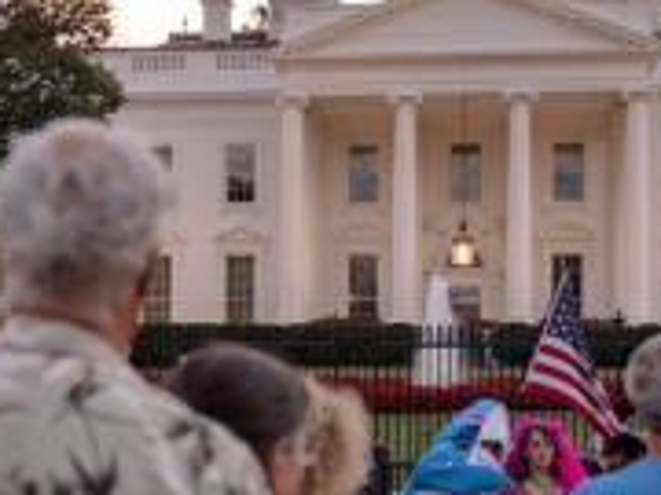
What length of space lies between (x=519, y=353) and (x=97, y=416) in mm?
28566

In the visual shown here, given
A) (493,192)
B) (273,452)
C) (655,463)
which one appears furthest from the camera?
(493,192)

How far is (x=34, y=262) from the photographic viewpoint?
8.48ft

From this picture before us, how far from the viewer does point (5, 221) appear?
2.62 m

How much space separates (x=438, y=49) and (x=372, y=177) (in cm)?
589

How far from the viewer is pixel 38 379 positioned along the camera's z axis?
2489 mm

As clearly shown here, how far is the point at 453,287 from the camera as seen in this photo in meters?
62.0

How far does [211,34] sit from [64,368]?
7161 centimetres

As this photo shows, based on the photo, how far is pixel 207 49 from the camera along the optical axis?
6699cm

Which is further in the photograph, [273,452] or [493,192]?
[493,192]

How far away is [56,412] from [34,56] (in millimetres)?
43056

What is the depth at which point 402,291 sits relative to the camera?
2374 inches

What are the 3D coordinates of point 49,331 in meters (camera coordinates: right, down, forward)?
(-0.36, 0.11, 2.56)

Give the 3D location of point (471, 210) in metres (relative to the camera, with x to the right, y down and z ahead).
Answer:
(4.26, -1.10, 62.92)

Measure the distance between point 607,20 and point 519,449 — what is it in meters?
48.5

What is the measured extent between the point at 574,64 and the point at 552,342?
1846 inches

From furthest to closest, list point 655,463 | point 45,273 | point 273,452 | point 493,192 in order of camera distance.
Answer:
point 493,192, point 655,463, point 273,452, point 45,273

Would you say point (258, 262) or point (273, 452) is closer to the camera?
point (273, 452)

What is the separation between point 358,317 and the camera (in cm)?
6206

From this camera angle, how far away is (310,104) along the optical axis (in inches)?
2409

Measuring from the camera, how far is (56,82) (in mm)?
45141

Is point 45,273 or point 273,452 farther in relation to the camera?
point 273,452

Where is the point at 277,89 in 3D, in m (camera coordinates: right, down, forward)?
(-1.65, -4.85, 62.63)
